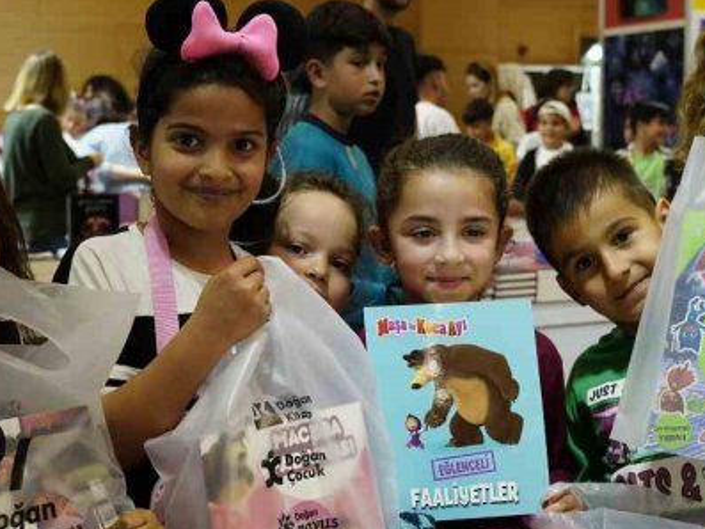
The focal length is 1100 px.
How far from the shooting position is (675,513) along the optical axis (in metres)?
1.50

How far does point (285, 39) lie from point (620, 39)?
3821mm

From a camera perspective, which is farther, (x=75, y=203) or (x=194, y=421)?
(x=75, y=203)

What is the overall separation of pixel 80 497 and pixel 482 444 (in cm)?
55

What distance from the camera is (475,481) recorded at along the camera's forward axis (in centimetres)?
143

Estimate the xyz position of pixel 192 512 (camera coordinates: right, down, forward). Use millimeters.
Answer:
(-172, 268, 1189)

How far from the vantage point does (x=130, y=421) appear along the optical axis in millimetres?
1306

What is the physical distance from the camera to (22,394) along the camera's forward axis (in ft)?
3.69

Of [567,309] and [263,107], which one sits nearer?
[263,107]

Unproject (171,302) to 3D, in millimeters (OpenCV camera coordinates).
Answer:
(-253, 53, 1541)

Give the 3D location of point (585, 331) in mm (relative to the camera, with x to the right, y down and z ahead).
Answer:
(738, 211, 3480)

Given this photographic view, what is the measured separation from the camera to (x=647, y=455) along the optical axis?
1530 millimetres

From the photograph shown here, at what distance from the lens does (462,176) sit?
5.77 ft

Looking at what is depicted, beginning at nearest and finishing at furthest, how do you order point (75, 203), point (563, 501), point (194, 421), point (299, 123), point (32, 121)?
point (194, 421)
point (563, 501)
point (299, 123)
point (75, 203)
point (32, 121)

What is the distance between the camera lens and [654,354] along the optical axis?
4.55 feet

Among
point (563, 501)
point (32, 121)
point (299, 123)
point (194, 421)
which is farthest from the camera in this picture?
point (32, 121)

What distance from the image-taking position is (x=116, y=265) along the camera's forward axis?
5.17 ft

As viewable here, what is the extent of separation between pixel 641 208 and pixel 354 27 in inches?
55.3

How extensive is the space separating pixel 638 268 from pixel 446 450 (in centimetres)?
46

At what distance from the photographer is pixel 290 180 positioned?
2.04 metres

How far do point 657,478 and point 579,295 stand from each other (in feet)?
1.17

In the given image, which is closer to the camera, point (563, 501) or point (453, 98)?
point (563, 501)

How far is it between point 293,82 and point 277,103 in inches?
61.0
